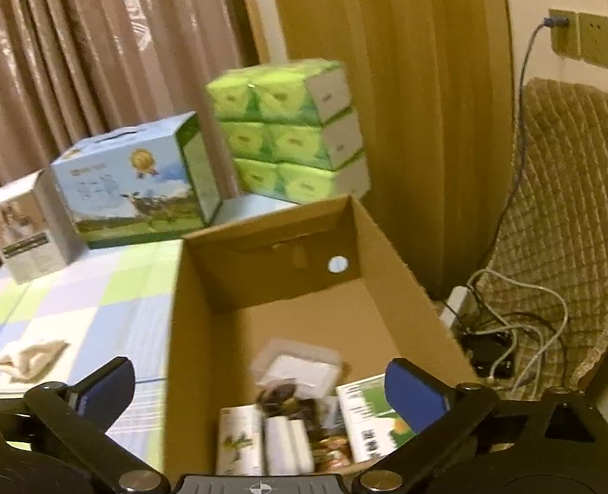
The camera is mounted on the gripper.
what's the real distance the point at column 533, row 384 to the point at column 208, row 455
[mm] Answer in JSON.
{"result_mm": 661}
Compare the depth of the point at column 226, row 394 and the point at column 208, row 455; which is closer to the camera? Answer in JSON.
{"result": "point at column 208, row 455"}
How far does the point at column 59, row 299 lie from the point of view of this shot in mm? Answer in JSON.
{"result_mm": 637}
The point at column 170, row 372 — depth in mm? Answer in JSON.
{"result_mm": 302}
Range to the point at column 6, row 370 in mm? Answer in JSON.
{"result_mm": 457}
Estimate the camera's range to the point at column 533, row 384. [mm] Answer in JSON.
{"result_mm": 694}
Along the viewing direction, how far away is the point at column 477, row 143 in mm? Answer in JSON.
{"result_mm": 866}
